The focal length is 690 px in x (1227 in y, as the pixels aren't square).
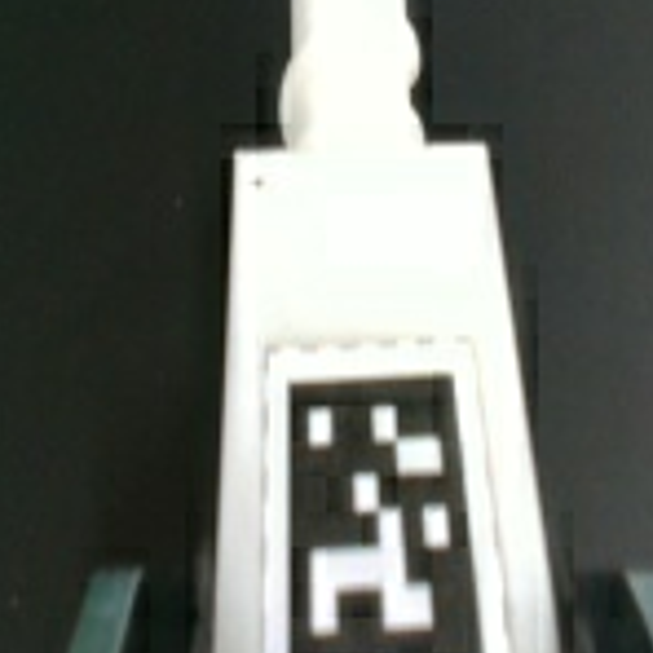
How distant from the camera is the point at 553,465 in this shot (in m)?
0.120

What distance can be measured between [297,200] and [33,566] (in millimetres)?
57

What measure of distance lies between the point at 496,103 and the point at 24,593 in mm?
106

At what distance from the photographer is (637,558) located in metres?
0.114

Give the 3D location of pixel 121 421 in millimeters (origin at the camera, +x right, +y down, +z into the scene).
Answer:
(-35, 9, 121)

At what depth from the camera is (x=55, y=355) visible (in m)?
0.125

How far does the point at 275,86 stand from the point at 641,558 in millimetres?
88

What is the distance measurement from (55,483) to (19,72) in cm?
6.1

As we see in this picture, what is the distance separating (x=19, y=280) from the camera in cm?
13.1

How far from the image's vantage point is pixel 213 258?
13.4 centimetres

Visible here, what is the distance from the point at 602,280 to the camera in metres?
0.134

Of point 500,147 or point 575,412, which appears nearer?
point 575,412

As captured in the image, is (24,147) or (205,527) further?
(24,147)

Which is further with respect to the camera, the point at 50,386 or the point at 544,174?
the point at 544,174

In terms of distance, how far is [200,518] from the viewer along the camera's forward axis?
115 mm

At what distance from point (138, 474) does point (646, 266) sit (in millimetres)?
97

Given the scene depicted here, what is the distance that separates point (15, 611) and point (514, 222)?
0.097 metres

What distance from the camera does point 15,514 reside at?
0.115 metres

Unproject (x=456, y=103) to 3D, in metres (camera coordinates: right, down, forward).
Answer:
(0.028, -0.027, 0.150)

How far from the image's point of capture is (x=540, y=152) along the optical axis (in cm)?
14.6

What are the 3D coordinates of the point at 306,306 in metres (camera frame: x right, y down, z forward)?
(-0.002, -0.001, 0.084)
